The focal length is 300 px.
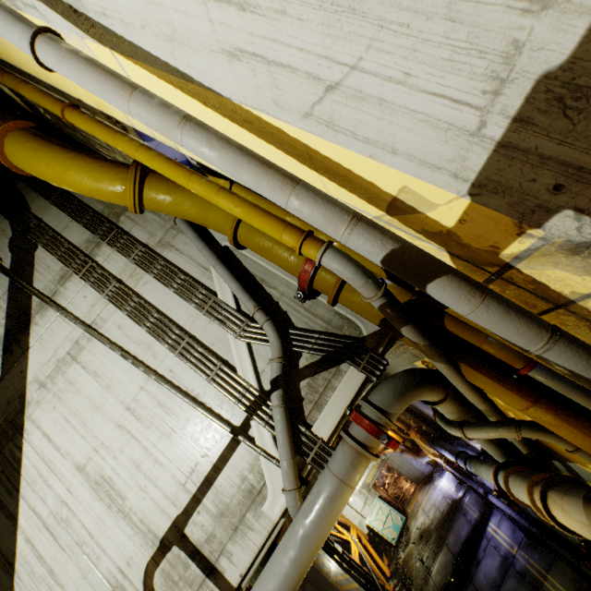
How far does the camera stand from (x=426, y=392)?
4652mm

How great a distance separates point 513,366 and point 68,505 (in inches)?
291

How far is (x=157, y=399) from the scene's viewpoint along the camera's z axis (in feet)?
18.0

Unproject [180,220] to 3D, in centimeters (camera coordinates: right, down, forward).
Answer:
(-240, -157, 616)

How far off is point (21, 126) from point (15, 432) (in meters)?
5.69

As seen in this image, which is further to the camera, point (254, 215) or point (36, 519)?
point (36, 519)

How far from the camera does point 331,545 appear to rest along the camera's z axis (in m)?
15.1

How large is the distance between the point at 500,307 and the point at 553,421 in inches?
124

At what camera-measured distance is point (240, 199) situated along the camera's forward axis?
3568 mm

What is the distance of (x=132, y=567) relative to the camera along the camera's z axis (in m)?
4.73

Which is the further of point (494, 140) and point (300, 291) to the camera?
point (300, 291)

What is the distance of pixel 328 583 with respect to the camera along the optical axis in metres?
12.1

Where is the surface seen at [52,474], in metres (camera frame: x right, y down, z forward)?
(-4.42, 3.25, 5.37)

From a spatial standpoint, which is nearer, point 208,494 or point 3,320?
point 208,494

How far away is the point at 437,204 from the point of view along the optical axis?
2047mm

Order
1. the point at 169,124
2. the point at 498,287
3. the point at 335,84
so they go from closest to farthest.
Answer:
the point at 335,84, the point at 169,124, the point at 498,287

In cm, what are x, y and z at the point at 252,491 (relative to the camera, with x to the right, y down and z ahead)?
(-70, 319, 480)

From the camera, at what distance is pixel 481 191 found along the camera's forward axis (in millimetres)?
1742

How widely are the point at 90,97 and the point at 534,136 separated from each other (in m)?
5.58

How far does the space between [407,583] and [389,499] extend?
5.68m

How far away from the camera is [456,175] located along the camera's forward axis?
5.75 feet

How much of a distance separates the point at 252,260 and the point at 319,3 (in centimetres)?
482

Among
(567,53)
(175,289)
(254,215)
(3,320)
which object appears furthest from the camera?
(3,320)
